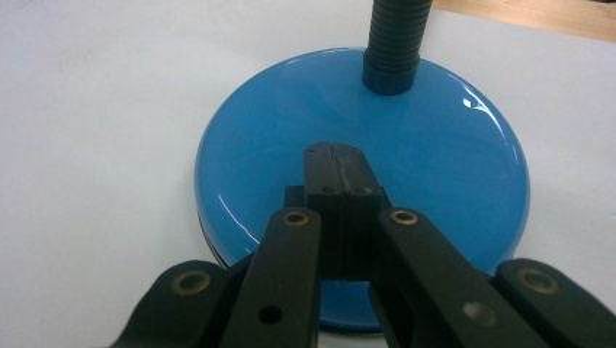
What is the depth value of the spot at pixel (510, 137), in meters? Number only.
0.130
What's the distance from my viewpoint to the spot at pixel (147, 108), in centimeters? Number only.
18.0
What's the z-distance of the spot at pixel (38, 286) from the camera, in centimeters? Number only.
12.4
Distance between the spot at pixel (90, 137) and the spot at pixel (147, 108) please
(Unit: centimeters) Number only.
3.3
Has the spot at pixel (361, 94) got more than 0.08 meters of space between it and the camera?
Yes.
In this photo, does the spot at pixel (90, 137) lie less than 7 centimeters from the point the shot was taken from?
No.
